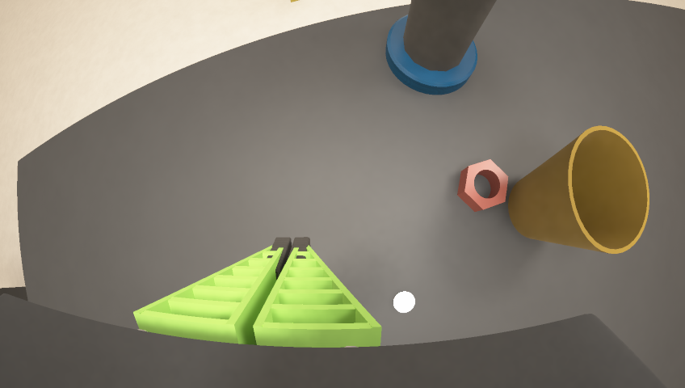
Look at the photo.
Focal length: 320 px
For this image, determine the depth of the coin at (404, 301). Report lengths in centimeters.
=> 25.5
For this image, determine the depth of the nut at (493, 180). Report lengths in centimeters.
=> 25.9
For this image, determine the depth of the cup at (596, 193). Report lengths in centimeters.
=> 20.8
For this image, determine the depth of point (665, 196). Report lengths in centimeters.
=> 25.7
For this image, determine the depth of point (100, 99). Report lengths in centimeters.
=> 130.7
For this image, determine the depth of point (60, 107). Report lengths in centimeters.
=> 132.2
